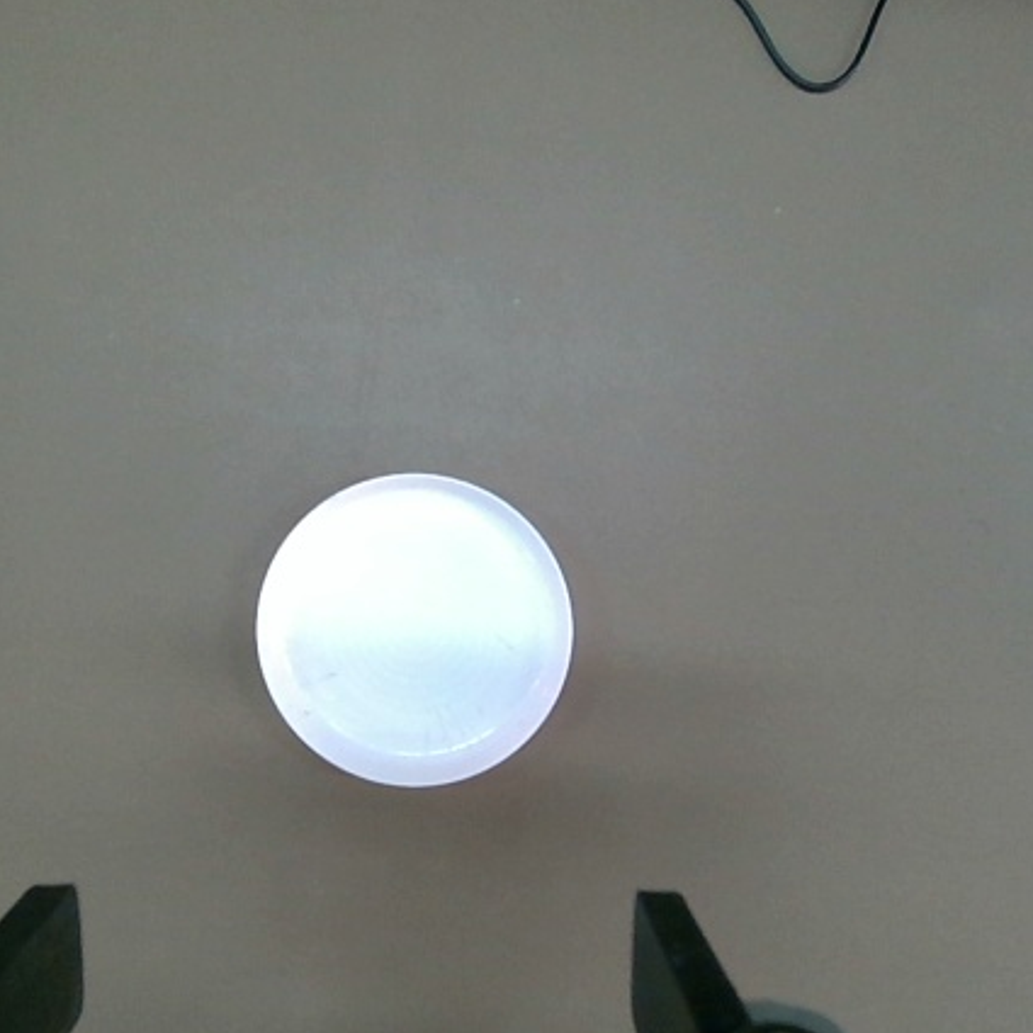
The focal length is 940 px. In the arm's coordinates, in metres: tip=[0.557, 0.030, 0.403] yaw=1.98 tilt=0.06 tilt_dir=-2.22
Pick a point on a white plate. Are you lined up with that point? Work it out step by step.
White plate: at (414, 623)
Where the gripper would land: (425, 629)
Gap right in the image ≈ -0.006 m
Gap up in the image ≈ 0.004 m
Image right, in the arm's axes = (cos(yaw), sin(yaw)) = (cos(1.98), sin(1.98)) = (-0.398, 0.917)
Image up, in the arm's axes = (-sin(yaw), cos(yaw)) = (-0.917, -0.398)
Move = gap right · image right + gap up · image up = -0.006 · (-0.398, 0.917) + 0.004 · (-0.917, -0.398) = (-0.001, -0.007) m
New position = tip + move = (0.557, 0.030) + (-0.001, -0.007) = (0.556, 0.023) m
Distance to move = √((-0.001)² + (-0.007)²) = 0.007 m
Lined up (within 0.02 m)? 0.007 < 0.02, so yes
